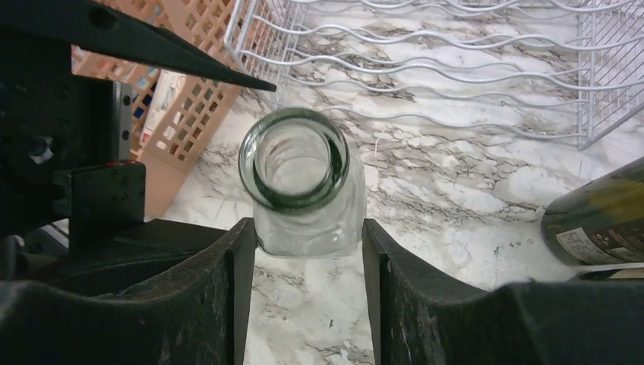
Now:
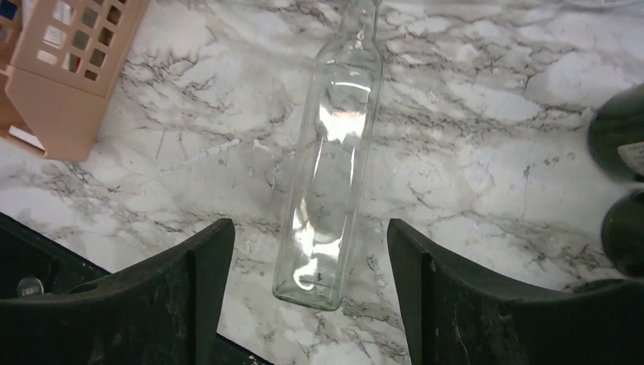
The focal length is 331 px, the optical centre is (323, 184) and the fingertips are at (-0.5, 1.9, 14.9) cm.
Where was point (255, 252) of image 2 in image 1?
[281, 299]
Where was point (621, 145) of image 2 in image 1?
[558, 233]
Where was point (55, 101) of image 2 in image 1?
[157, 173]
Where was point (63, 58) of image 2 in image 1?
[169, 145]
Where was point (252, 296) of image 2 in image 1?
[274, 337]
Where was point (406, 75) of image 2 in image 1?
[406, 174]
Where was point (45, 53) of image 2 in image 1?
[161, 142]
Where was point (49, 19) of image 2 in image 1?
[170, 122]
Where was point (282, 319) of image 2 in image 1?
[296, 360]
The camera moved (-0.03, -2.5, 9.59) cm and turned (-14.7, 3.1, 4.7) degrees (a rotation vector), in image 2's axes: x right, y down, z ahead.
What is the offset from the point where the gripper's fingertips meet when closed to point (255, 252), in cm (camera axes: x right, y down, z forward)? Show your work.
Same point in image 1: (281, 299)
Lens distortion: small
Without the rotation = (281, 299) rotated by (14.7, -3.1, -4.7) degrees = (271, 214)
Disparity in y = 214 - 252 = -38 px
Pixels from centre = 214 - 184 = 30 px
Depth = (focal length * move down - pixels from centre * move ahead) / disparity = (331 * (-2.5) - 30 * 9.59) / (-38) = (-827.5 - 287.7) / (-38) = -1115.2 / (-38) = 29.3 cm
Right of the camera = (x - centre x) * depth / focal length = (255 - 323) * 29.3 / 331 = -6.0 cm
Down from the camera = (y - centre y) * depth / focal length = (252 - 184) * 29.3 / 331 = 6.0 cm
From the fingertips = (right, down, depth) - fingertips = (-6.0, 6.0, 29.3) - (-0.5, 1.9, 14.9) = (-5.5, 4.1, 14.4) cm
Between the fingers? no
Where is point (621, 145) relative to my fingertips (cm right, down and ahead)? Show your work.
Same point in image 1: (558, 233)
Lens distortion: small
Without the rotation = (558, 233) rotated by (14.7, -3.1, -4.7) degrees = (532, 129)
Disparity in x = 532 - 621 = -89 px
Pixels from centre = 532 - 323 = 209 px
Depth = (focal length * move right - pixels from centre * move ahead) / disparity = (331 * (-0.03) - 209 * 9.59) / (-89) = (-9.93 - 2004.31) / (-89) = -2014.24 / (-89) = 22.6 cm
Right of the camera ≈ 20.7 cm
Down from the camera ≈ -2.7 cm
From the fingertips = (right, down, depth) - fingertips = (20.7, -2.7, 22.6) - (-0.5, 1.9, 14.9) = (21.2, -4.6, 7.7) cm
Between the fingers? no
